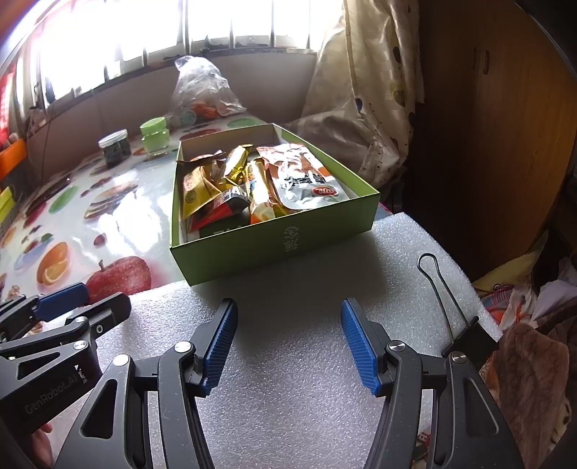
(1) The surface at (227, 258) and the surface at (448, 168): distance?
[A] 149.0 cm [B] 83.6 cm [C] 26.3 cm [D] 46.9 cm
Solution: [B] 83.6 cm
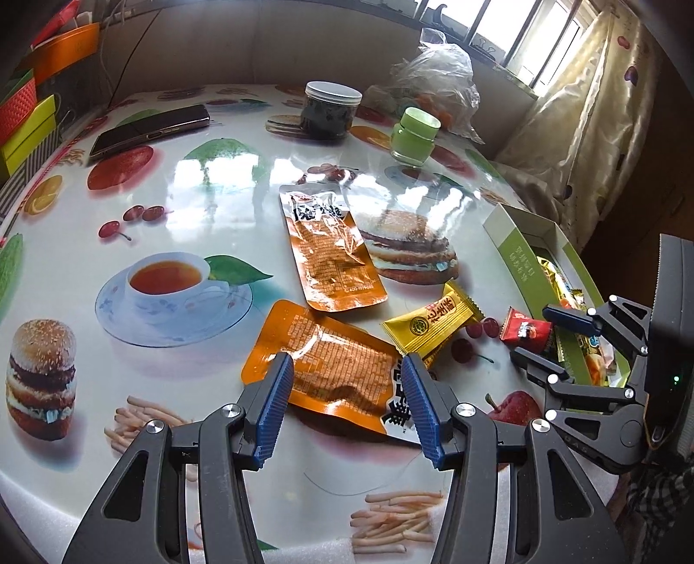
(2) The surface at (282, 447) and the surface at (408, 427): distance?
[A] 6.9 cm [B] 18.3 cm [C] 11.3 cm [D] 29.8 cm
Solution: [A] 6.9 cm
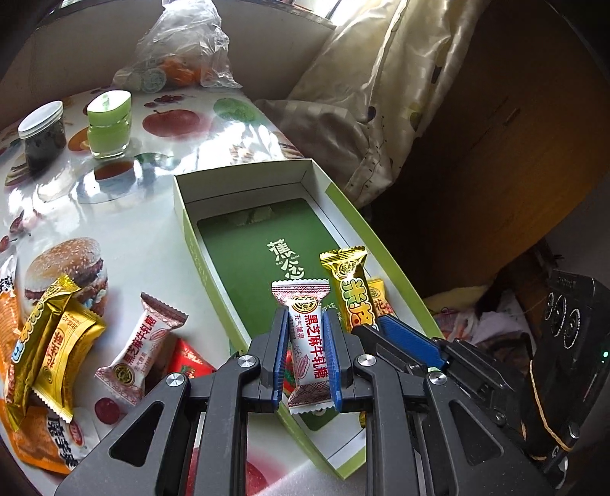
(3) The surface at (420, 278) and the surface at (162, 276): distance?
[A] 45.1 cm [B] 94.6 cm [C] 198.8 cm
Solution: [B] 94.6 cm
